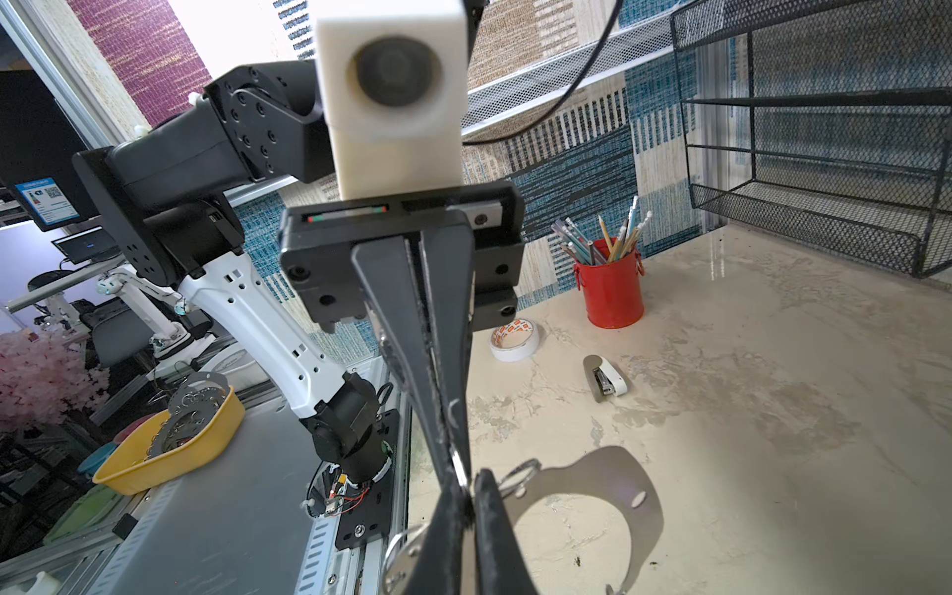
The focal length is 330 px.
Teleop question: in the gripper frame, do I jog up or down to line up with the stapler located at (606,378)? Down.
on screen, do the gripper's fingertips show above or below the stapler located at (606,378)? Below.
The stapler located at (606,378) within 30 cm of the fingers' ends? No.
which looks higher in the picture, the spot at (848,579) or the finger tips The finger tips.
